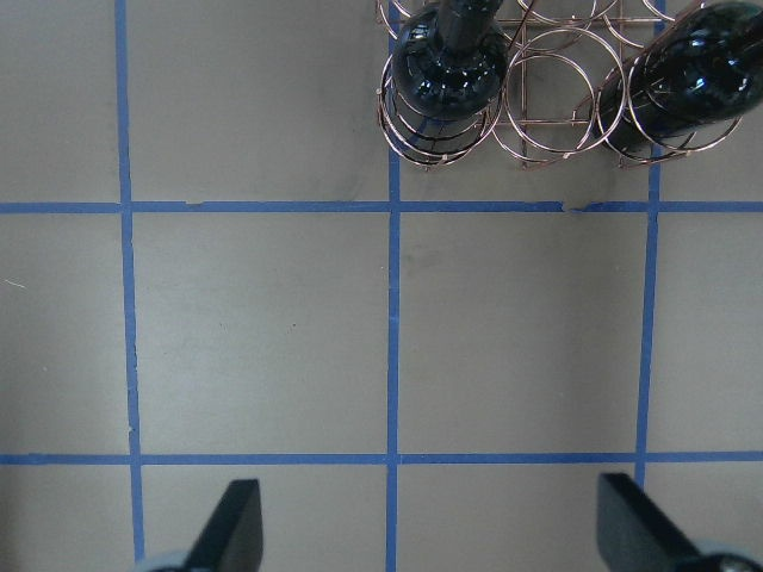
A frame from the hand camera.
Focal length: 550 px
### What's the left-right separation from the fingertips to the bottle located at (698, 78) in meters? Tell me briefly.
Estimate: 0.178 m to the right.

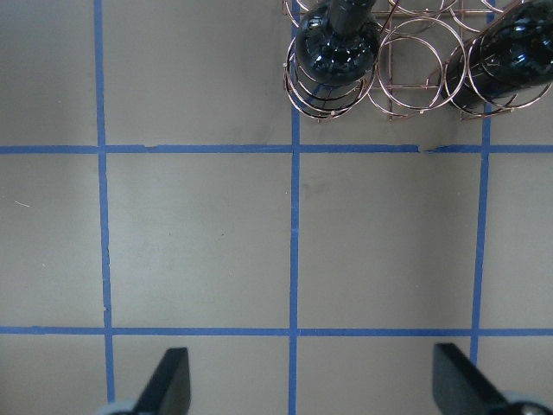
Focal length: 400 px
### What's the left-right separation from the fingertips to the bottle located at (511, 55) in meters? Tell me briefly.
Estimate: 0.184 m to the right.

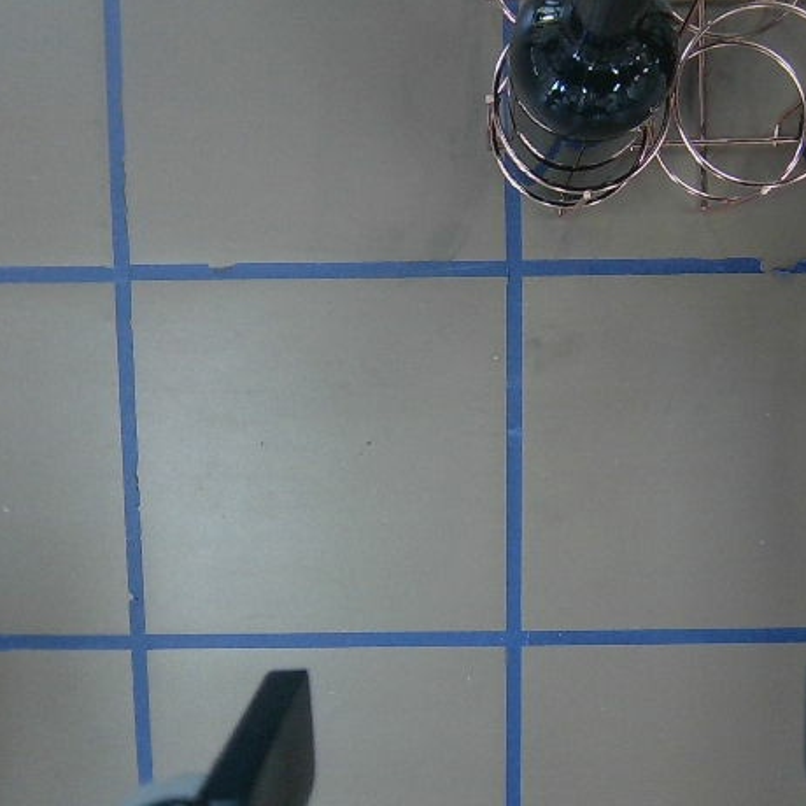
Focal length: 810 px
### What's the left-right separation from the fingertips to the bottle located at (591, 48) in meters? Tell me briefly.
Estimate: 0.026 m to the right.

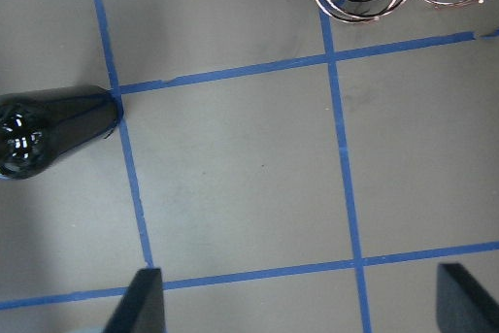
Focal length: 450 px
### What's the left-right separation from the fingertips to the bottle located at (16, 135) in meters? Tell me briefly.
Estimate: 0.202 m to the left.

